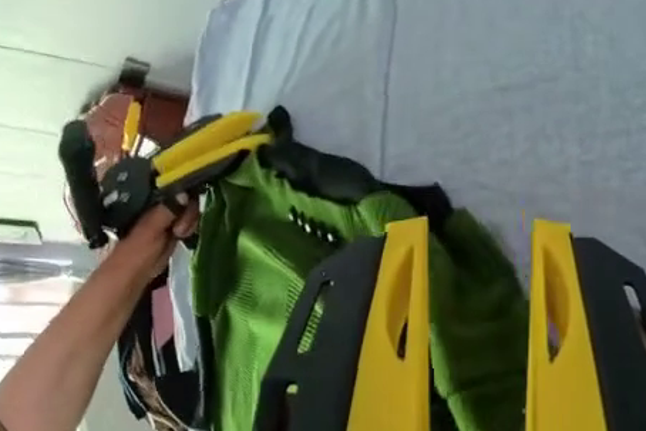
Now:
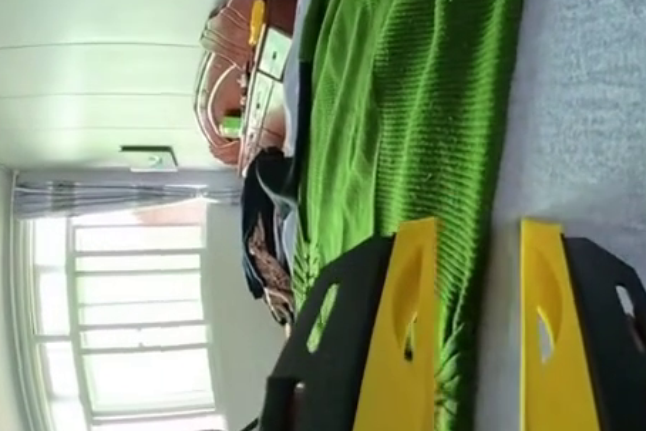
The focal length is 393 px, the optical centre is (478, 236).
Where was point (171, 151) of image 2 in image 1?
[37, 226]
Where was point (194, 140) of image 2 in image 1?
[60, 217]
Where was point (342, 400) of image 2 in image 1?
on the gripper
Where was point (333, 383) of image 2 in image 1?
on the gripper
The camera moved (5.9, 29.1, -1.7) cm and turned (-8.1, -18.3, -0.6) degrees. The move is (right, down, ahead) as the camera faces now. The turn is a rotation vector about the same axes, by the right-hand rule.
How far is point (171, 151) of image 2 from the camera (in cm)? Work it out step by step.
Match in image 1: (37, 226)
Lens distortion: too large to triangulate
Depth ≈ 272.1 cm
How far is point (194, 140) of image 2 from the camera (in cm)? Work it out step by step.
Match in image 1: (60, 217)
Lens distortion: too large to triangulate
Depth ≈ 261.1 cm
